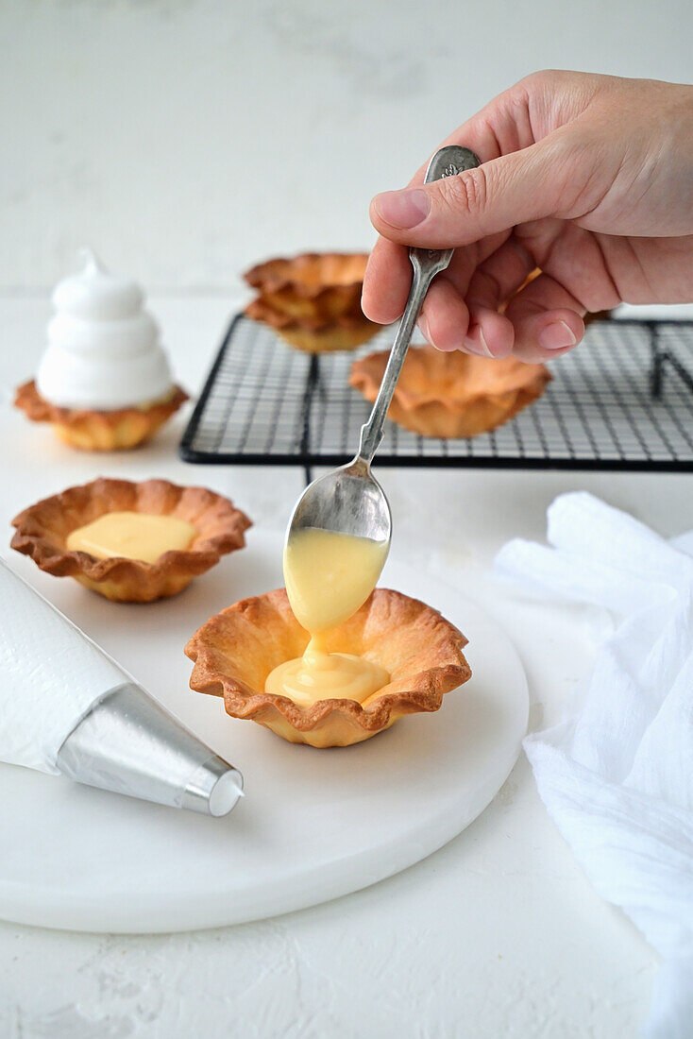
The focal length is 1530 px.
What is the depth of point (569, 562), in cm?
53.3
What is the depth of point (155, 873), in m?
0.40
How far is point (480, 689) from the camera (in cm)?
47.0
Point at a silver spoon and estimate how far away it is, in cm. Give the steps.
Location: (355, 478)
Edge pixels: (337, 531), (462, 147)
Size in the image = sqrt((462 - 337)**2 + (531 - 147)**2) = 404 px
Physical size ~ 12.2 cm
Depth = focal length * physical size / size in the image = 1530 * 12.2 / 404 = 46.2 cm
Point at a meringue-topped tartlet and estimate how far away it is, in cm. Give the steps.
Location: (101, 365)
Edge pixels: (91, 252), (107, 448)
Size in the image = sqrt((107 - 91)**2 + (448 - 252)**2) = 197 px
Physical size ~ 8.4 cm
Depth = focal length * physical size / size in the image = 1530 * 8.4 / 197 = 65.2 cm
